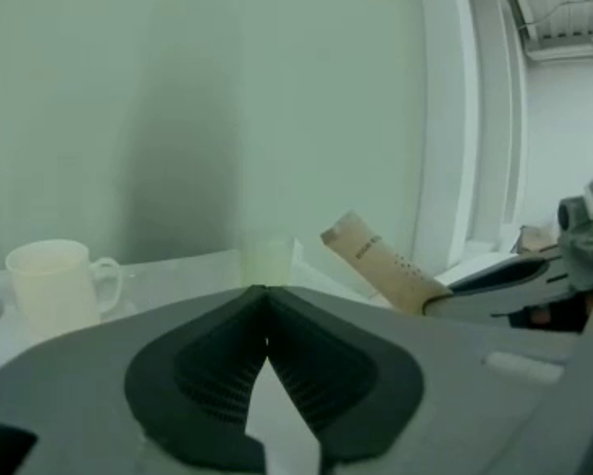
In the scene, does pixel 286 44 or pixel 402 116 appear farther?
pixel 402 116

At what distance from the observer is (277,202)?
0.560 m

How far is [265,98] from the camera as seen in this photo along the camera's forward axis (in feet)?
1.490

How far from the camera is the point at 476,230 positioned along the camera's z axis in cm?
164.4

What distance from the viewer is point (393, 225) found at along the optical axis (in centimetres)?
93.4

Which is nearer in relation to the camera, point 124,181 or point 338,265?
point 124,181

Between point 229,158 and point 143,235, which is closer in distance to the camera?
point 143,235

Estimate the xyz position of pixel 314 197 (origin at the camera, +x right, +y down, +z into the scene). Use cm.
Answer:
(4.7, -10.0, 62.7)

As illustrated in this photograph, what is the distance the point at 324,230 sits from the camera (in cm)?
68.7

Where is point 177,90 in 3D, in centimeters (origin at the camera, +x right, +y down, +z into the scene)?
(-20.9, -25.1, 34.5)

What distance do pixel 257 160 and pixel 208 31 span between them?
281mm

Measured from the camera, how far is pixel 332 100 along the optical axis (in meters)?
0.565

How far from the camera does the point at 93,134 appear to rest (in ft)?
0.950

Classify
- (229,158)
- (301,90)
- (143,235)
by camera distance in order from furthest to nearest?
(301,90) > (229,158) > (143,235)

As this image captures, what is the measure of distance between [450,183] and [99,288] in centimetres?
112.6

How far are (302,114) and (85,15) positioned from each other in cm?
48.9

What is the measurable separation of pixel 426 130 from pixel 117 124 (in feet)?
3.563

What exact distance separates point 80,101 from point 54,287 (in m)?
0.302

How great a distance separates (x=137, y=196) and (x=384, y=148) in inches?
28.64

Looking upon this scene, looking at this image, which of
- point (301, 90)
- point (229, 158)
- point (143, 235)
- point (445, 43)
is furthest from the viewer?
point (445, 43)

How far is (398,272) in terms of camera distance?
0.195 m

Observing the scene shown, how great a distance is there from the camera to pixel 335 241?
221mm

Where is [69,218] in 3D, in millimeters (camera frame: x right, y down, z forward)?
(-373, -8, 311)
